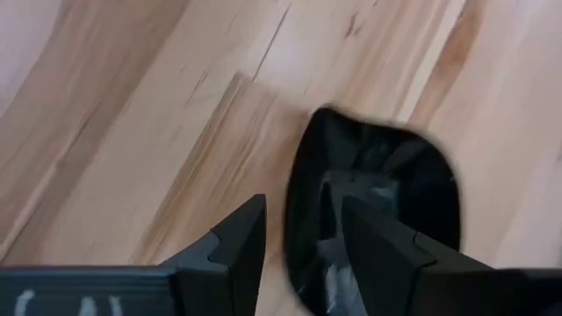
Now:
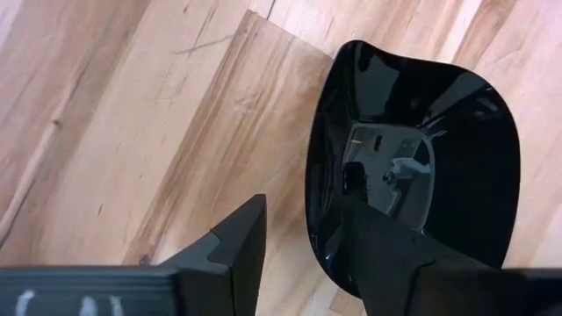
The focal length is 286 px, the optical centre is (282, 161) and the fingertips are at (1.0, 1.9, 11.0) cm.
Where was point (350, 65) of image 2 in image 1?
[321, 129]
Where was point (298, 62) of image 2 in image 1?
[279, 116]
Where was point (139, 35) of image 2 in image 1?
[139, 92]
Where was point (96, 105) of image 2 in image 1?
[97, 149]
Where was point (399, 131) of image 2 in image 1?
[364, 177]
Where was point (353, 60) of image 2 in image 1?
[324, 124]
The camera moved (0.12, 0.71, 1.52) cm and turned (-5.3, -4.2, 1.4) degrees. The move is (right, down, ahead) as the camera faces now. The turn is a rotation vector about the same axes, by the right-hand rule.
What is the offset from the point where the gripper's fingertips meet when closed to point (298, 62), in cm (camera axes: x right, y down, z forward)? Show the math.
In image 1: (279, 116)
Lens distortion: small
Corrected for the turn = (279, 116) rotated by (5.3, 4.2, -1.4) degrees = (299, 88)
Shift in y = 88 − 62 = 26 px
Pixels from centre = 88 − 161 = -73 px
Depth = (focal length × move down − pixels from centre × move ahead) / shift = (286 × 0.71 − (-73) × 1.52) / 26 = (203.06 − (-110.96)) / 26 = 314.02 / 26 = 12.1 cm
Right of the camera = (x − centre x) × depth / focal length = (298 − 282) × 12.1 / 286 = 0.7 cm
Down from the camera = (y − centre y) × depth / focal length = (62 − 161) × 12.1 / 286 = -4.2 cm
From the fingertips = (right, down, depth) − fingertips = (0.7, -4.2, 12.1) − (1.0, 1.9, 11.0) = (-0.3, -6.1, 1.1) cm
Would the fingertips close on that exact spot? no
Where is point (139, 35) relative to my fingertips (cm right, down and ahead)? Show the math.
In image 1: (139, 92)
Lens distortion: small
Corrected for the turn = (139, 92) rotated by (5.3, 4.2, -1.4) degrees = (159, 69)
Shift in y = 69 − 35 = 34 px
Pixels from centre = 69 − 161 = -92 px
Depth = (focal length × move down − pixels from centre × move ahead) / shift = (286 × 0.71 − (-92) × 1.52) / 34 = (203.06 − (-139.84)) / 34 = 342.9 / 34 = 10.1 cm
Right of the camera = (x − centre x) × depth / focal length = (139 − 282) × 10.1 / 286 = -5.0 cm
Down from the camera = (y − centre y) × depth / focal length = (35 − 161) × 10.1 / 286 = -4.4 cm
From the fingertips = (right, down, depth) − fingertips = (-5.0, -4.4, 10.1) − (1.0, 1.9, 11.0) = (-6.0, -6.3, -0.9) cm
Would the fingertips close on that exact spot? no
